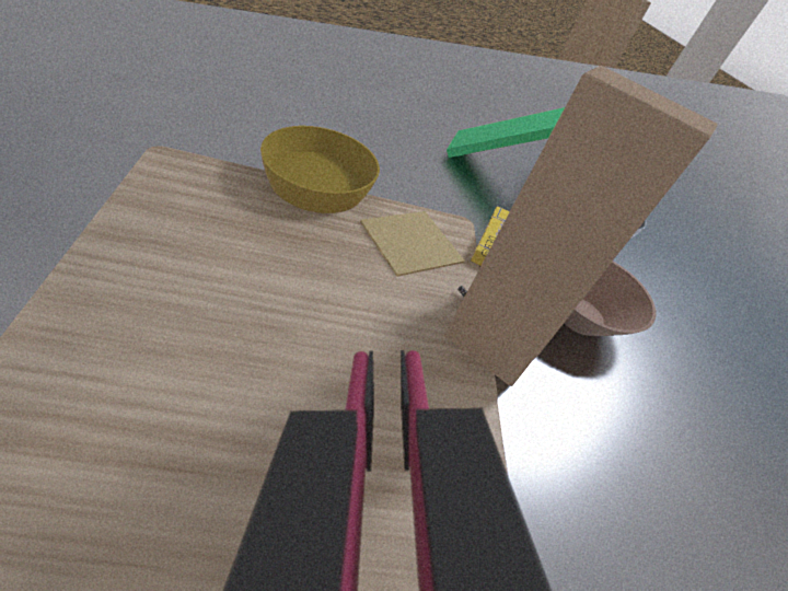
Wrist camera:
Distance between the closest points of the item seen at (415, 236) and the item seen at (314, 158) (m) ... 0.014 meters
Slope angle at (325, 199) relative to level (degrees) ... 75°
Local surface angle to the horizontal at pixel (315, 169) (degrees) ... 0°
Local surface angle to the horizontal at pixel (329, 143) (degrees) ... 72°
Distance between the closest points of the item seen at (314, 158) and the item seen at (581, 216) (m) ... 0.121 meters
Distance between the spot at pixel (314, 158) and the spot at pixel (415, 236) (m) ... 0.117 meters
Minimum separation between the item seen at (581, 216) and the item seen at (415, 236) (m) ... 0.049 meters
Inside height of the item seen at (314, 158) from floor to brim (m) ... 0.020 meters
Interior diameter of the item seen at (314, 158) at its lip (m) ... 0.090 meters
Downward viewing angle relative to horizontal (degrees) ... 44°
